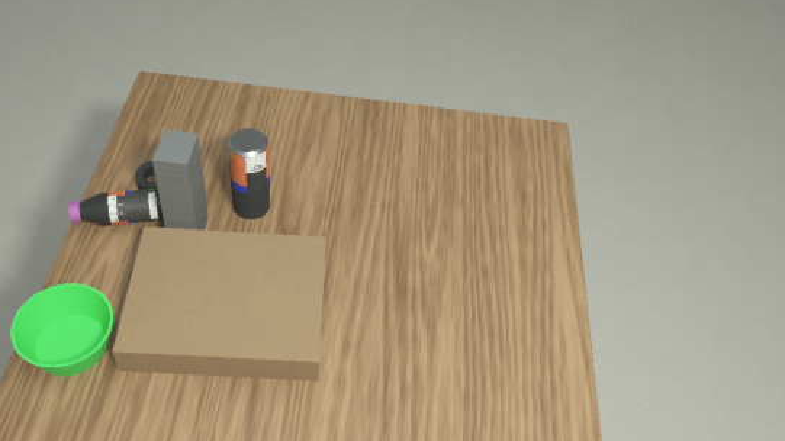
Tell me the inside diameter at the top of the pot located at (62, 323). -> 108 millimeters
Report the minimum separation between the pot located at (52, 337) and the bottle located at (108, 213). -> 121 millimeters
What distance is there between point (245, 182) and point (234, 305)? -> 175 millimeters
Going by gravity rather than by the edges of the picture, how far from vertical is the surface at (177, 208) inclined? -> 0 degrees
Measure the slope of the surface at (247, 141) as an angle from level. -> 0 degrees
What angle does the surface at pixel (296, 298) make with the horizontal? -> 0 degrees
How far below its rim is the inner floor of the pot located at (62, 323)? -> 43 millimeters
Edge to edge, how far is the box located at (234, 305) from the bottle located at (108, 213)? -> 34 millimeters
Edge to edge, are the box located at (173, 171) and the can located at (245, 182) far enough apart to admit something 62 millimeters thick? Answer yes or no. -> no
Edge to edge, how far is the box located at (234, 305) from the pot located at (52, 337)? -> 7 millimeters
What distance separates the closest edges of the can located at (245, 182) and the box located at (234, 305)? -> 57 millimeters
